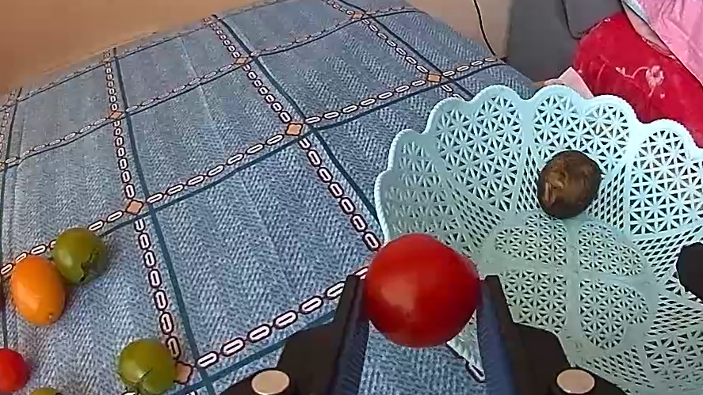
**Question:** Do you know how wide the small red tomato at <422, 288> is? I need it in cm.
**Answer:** ~2.7 centimeters

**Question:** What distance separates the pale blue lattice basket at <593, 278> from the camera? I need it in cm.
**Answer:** ~24.9 centimeters

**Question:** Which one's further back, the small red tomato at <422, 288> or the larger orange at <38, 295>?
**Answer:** The larger orange

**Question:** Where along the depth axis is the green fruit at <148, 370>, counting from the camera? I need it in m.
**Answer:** ~0.186 meters

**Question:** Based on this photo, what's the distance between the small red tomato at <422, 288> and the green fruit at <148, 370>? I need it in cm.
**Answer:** ~16.0 centimeters

